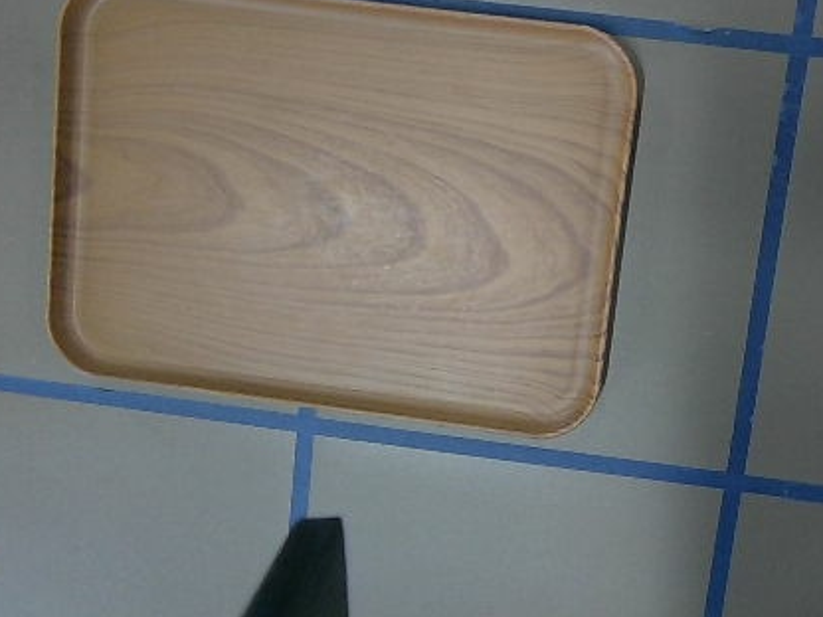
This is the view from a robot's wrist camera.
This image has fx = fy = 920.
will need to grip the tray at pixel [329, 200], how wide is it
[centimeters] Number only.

22.3

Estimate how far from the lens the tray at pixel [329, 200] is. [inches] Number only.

19.8

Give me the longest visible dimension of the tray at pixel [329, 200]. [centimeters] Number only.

31.3

